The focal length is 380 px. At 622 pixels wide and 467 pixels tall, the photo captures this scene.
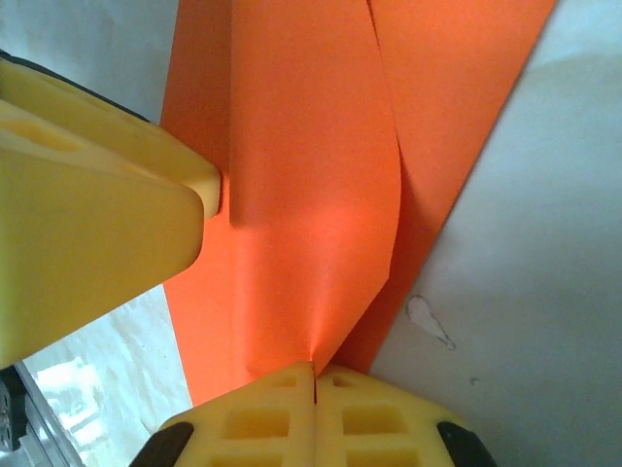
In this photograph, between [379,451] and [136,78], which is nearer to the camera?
[379,451]

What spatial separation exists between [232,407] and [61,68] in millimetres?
175

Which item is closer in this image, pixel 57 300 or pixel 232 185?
pixel 57 300

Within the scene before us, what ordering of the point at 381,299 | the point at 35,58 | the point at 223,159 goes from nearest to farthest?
1. the point at 381,299
2. the point at 223,159
3. the point at 35,58

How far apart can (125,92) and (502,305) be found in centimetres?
13.8

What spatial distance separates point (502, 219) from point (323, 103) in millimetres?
42

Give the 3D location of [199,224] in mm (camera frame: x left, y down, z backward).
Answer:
(23, -3, -78)

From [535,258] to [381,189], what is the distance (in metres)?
0.029

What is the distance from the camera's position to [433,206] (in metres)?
0.071

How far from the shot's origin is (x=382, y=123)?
74mm

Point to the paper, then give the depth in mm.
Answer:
(311, 195), 84 mm

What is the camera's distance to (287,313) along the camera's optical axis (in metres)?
0.093

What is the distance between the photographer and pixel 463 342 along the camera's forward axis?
0.071m

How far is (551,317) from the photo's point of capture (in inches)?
2.41

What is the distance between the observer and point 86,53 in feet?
0.502

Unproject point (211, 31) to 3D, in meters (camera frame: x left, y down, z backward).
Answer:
(0.027, -0.056, -0.103)

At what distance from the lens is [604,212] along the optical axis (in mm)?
55

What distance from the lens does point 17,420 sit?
1.002 ft
